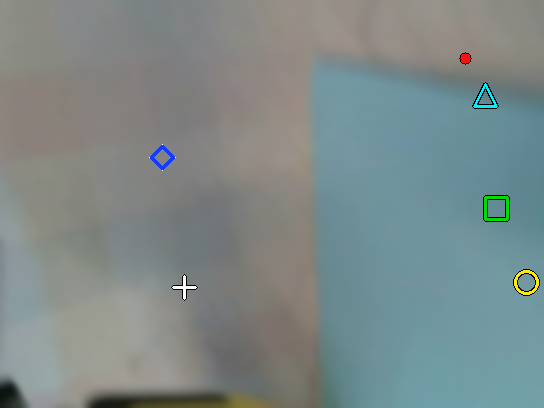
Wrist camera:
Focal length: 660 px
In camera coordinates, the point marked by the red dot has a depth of 0.12 m.
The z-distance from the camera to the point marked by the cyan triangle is 0.12 m.
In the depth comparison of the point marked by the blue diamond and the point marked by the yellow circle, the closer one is the point marked by the yellow circle.
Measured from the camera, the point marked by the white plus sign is 0.25 m away.
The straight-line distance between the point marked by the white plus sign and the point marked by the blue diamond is 0.05 m.
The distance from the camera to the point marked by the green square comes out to 0.12 m.
